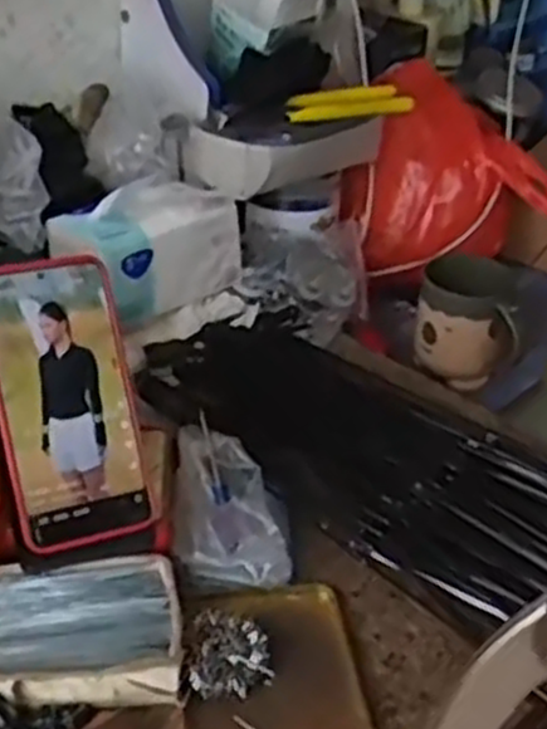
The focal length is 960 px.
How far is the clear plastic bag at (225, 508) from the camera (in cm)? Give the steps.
Edges: (203, 424), (203, 590)
Real size ≈ 10.8 cm
Size in the image = 590 − 424 = 166 px
Depth = focal length × real size ÷ size in the image = 960 × 10.8 ÷ 166 = 62.5 cm
